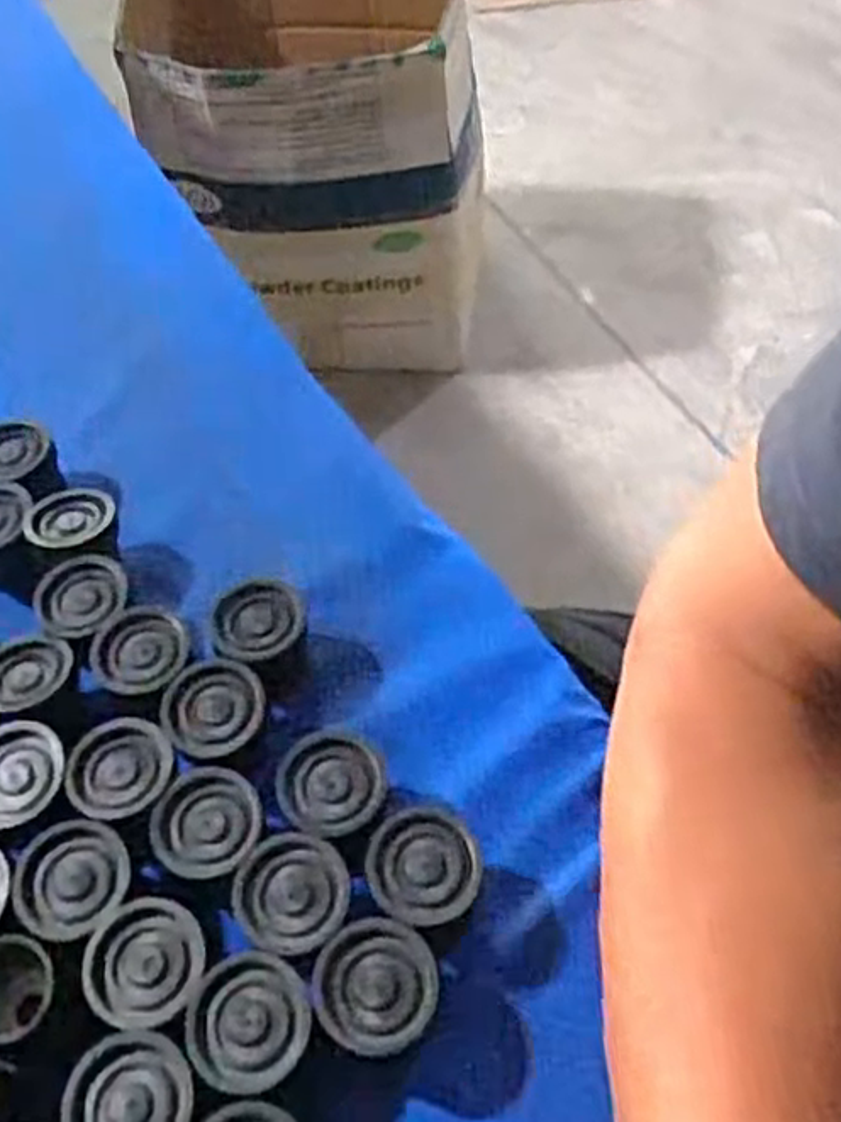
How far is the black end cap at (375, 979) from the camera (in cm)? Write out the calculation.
Endpoints: (375, 917), (375, 1059)
Physical size ≈ 4.2 cm
Size in pixels = 1059 - 917 = 142 px
Focal length ≈ 1080 px
Distance = focal length · physical size / size in pixels = 1080 · 4.2 / 142 = 31.9 cm
